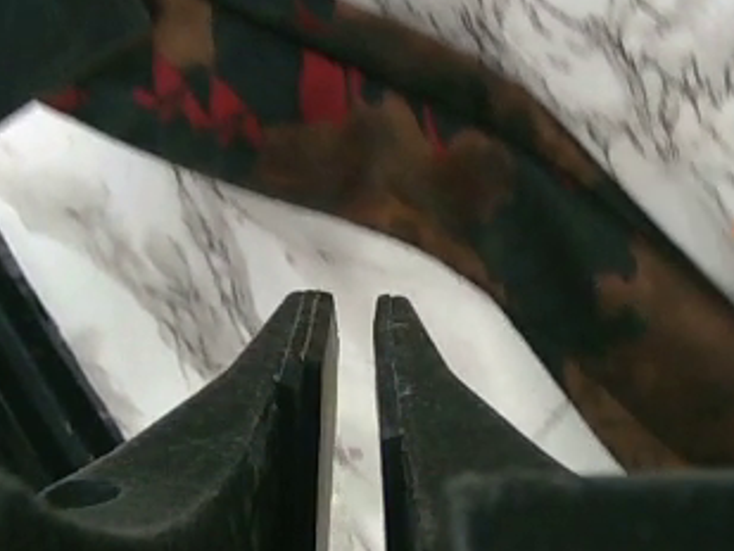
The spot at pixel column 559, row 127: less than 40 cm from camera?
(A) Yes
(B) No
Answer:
A
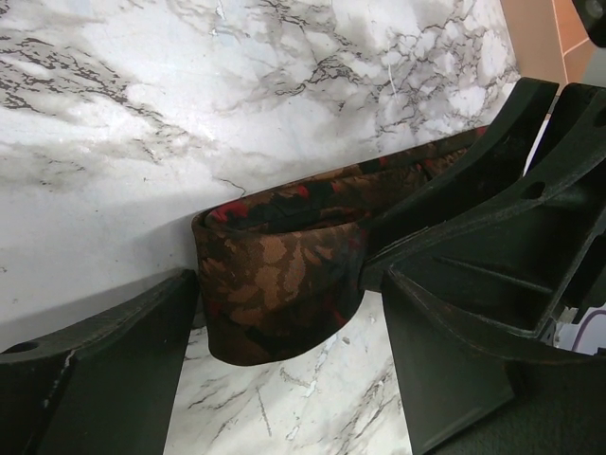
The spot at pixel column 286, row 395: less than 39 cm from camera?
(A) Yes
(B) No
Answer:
A
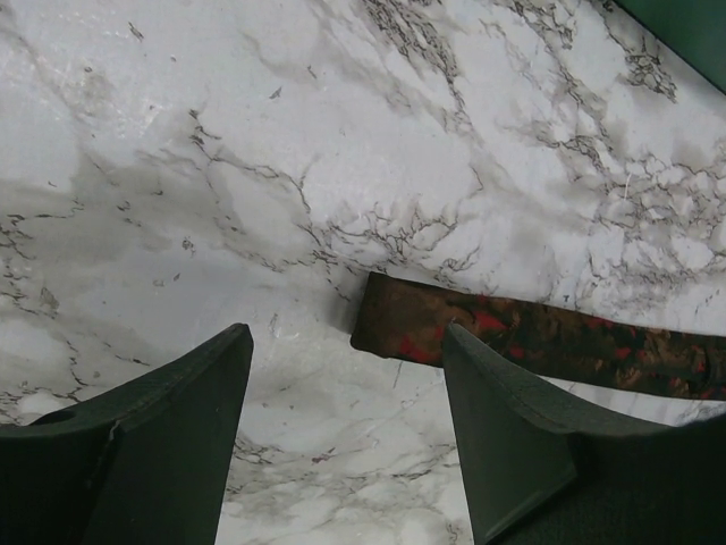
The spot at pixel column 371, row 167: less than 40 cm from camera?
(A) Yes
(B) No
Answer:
A
